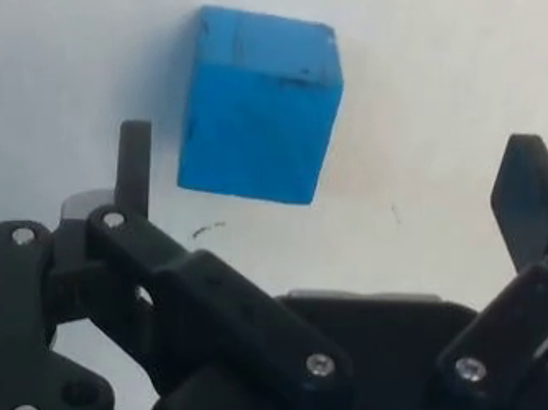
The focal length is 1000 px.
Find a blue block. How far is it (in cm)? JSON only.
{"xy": [265, 83], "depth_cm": 32.9}
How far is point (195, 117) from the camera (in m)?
0.337
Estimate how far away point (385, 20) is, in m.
0.366
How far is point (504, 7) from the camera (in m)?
0.361
